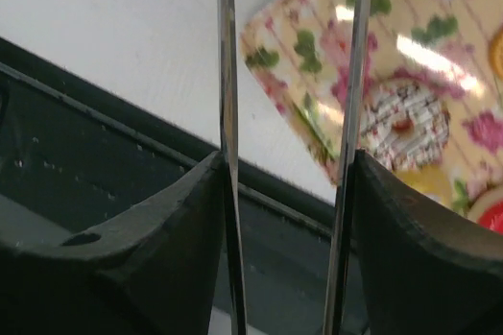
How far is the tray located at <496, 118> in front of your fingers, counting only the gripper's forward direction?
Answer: 11.7 cm.
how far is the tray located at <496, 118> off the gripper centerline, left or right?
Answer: 16.0 cm right.
